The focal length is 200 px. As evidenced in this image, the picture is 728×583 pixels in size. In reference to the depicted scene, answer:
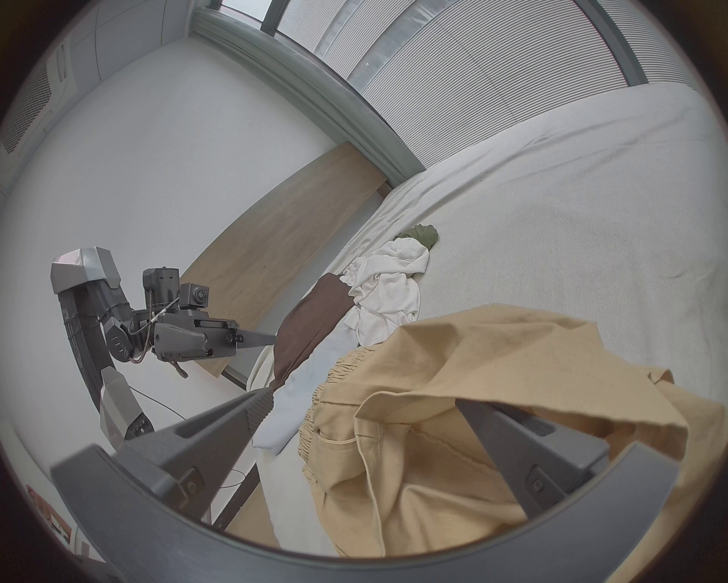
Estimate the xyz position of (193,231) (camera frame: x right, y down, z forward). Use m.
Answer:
(-0.787, -0.280, 0.713)

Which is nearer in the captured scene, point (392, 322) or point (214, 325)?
point (214, 325)

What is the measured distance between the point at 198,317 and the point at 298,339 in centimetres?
28.3

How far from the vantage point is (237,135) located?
813 millimetres

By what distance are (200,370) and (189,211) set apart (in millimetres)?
743

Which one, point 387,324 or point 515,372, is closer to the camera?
point 515,372

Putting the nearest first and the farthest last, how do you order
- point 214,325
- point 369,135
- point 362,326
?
1. point 214,325
2. point 362,326
3. point 369,135

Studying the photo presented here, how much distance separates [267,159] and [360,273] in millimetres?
991

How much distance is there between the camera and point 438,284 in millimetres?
303

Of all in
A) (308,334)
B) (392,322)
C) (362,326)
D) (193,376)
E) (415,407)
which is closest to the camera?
(415,407)

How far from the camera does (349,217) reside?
1066mm

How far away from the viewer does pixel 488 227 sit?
0.293m

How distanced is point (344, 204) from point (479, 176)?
77.3 cm

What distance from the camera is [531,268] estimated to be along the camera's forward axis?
189 mm

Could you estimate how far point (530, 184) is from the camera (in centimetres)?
26.8

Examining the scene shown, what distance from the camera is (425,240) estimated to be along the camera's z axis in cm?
39.5

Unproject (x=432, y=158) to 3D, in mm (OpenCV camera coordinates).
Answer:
(421, -815, 1022)

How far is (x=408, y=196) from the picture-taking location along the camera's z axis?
0.815m

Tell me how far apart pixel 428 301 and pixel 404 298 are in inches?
1.47

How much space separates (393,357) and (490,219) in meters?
0.309

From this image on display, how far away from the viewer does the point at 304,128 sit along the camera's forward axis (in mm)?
1045

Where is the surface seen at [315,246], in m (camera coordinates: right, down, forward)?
(-0.238, -0.226, 0.953)

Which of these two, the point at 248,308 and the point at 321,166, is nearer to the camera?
the point at 248,308
